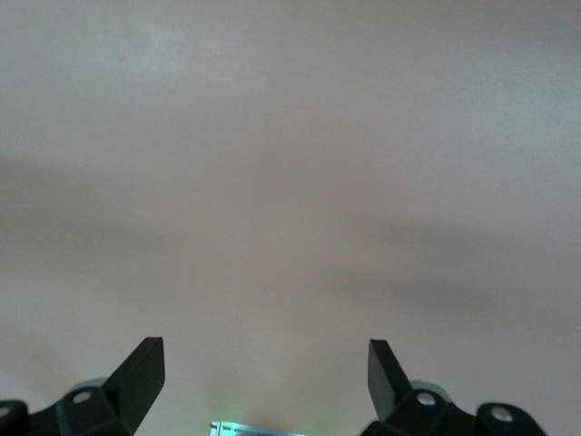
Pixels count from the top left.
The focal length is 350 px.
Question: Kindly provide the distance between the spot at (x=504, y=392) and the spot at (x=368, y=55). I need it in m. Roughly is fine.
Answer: 0.61 meters

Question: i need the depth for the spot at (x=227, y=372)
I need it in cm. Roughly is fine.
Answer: 62 centimeters

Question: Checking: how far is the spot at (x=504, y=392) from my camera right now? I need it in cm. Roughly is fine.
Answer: 61 centimeters

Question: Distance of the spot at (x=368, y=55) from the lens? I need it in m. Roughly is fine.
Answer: 0.48 meters

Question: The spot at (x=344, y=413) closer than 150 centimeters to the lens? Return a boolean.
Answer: true

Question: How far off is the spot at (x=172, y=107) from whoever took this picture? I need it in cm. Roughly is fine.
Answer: 50 centimeters

